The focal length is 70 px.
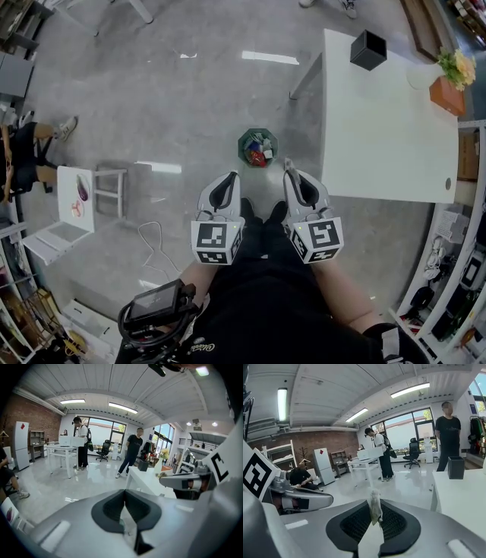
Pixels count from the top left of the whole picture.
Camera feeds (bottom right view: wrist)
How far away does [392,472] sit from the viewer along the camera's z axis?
2.081 metres

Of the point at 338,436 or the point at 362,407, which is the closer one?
the point at 362,407

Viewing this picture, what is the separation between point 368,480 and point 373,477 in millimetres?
220

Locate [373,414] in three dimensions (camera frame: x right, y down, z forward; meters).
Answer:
(0.452, -2.523, 3.555)

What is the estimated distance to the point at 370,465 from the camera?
6.731ft

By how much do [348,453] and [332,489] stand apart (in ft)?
8.262

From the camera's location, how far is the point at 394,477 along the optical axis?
2107mm

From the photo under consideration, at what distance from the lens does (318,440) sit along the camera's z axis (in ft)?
10.682

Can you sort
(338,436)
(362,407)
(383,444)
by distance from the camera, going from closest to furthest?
(383,444) < (362,407) < (338,436)

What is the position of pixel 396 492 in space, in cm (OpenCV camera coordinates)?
(67.3, 67.6, 140.9)

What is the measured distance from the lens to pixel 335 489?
2315mm

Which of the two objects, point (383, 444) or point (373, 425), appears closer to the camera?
point (383, 444)

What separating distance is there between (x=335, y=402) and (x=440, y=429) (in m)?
2.975

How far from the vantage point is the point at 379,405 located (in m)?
2.789

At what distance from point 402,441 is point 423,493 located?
10.219 ft

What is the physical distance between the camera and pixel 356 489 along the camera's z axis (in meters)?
2.004

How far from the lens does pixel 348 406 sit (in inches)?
97.16
